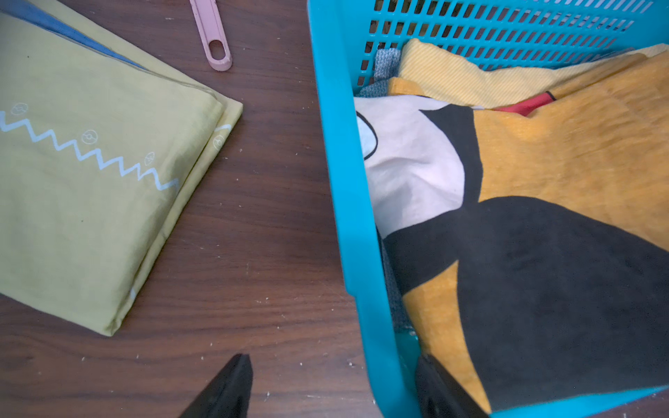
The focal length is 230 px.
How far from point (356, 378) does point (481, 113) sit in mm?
213

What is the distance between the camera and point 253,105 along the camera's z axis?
0.705ft

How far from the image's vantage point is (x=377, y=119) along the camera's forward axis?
0.149 m

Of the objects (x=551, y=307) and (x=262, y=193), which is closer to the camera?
(x=551, y=307)

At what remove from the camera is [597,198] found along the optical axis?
0.521 feet

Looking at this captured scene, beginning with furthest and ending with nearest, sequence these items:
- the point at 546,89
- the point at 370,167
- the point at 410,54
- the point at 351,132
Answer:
the point at 546,89, the point at 410,54, the point at 370,167, the point at 351,132

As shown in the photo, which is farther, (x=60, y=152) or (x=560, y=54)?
(x=560, y=54)

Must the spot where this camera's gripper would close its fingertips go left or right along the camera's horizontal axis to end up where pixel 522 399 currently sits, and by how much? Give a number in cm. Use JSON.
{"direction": "right", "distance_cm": 7.8}

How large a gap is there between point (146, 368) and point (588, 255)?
0.942 ft

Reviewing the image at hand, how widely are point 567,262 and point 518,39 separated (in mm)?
188

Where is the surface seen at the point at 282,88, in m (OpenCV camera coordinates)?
(-0.049, -0.113, 0.223)

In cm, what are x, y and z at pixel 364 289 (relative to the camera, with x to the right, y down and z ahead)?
(1.3, 2.8, 9.6)

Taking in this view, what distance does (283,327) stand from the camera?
18.1 cm

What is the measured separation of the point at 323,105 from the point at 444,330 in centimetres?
11.1

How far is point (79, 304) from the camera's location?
0.153 m

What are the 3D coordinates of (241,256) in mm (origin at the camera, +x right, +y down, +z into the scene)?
(-74, 31, 187)

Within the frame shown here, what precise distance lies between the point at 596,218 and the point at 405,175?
0.133 metres

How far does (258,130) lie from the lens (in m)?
0.211

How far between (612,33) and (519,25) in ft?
0.306

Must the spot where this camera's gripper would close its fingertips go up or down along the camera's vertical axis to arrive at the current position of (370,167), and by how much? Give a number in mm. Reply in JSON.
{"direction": "up", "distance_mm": 78}

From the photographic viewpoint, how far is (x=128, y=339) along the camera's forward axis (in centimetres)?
16.3

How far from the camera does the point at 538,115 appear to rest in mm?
192

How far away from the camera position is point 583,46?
212mm

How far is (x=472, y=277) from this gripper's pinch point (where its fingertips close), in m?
0.073

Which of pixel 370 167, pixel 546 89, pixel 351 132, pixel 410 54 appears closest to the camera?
pixel 351 132

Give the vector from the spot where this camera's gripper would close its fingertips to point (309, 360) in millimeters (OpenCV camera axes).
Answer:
(-19, 53, 84)

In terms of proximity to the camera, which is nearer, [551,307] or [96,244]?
[551,307]
